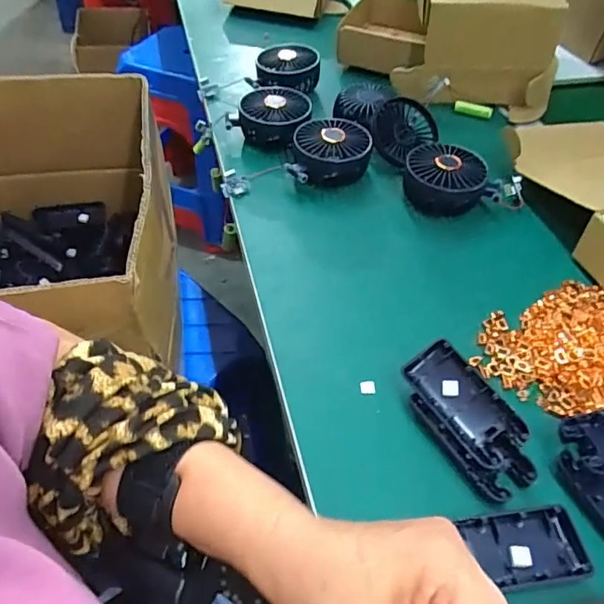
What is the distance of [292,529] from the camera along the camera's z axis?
231mm

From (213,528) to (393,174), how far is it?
1.523 ft

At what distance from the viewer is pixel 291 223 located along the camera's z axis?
544 millimetres

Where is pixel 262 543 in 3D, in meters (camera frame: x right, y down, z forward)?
(-0.018, 0.108, 0.227)

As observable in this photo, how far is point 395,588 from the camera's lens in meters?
0.202

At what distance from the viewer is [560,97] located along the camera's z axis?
30.42 inches

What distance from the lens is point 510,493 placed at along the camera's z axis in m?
0.345

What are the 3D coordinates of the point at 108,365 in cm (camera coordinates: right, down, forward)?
(-11.7, 3.8, 30.7)

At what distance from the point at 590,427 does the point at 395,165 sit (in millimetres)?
358

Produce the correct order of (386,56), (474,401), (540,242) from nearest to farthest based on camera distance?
1. (474,401)
2. (540,242)
3. (386,56)

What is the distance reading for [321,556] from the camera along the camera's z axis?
0.721 ft

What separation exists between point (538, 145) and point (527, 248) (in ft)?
0.499

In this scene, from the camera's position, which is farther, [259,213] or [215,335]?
[215,335]

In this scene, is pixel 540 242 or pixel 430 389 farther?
pixel 540 242

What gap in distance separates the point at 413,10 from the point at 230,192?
1.739 feet

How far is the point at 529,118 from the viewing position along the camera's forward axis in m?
0.681

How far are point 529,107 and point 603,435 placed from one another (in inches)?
18.76

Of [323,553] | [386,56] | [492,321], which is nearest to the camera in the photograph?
[323,553]

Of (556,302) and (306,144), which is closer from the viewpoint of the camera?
(556,302)

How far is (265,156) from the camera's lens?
23.55 inches

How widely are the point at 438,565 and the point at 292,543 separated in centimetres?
6.3

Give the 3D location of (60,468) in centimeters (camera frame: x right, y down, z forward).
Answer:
(-12.6, 8.7, 26.5)

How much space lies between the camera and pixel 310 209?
0.558 metres
